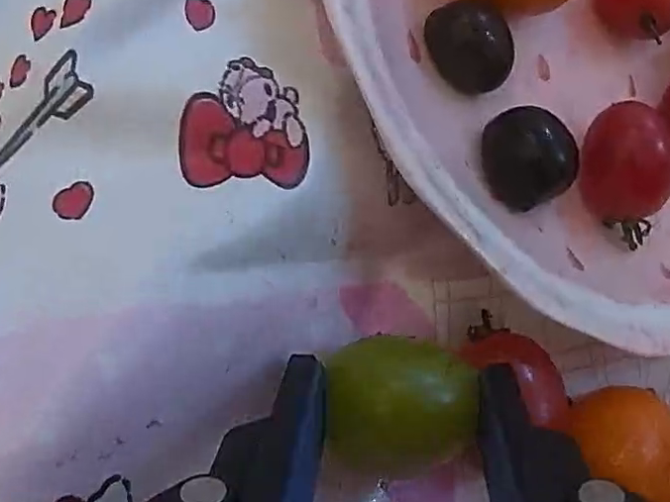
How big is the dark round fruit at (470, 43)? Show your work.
Real size ≈ 2.6 cm
Edges: (451, 2), (492, 90)
Size in pixels = √((492 − 451)² + (90 − 2)²) = 97 px
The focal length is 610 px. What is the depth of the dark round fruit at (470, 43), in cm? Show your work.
Depth = focal length × real size / size in pixels = 610 × 2.6 / 97 = 16.4 cm
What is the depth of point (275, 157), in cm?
12.1
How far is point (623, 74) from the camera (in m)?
0.196
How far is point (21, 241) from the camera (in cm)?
10.1
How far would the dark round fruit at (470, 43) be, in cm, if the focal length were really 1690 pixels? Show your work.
Depth = focal length × real size / size in pixels = 1690 × 2.6 / 97 = 45.3 cm
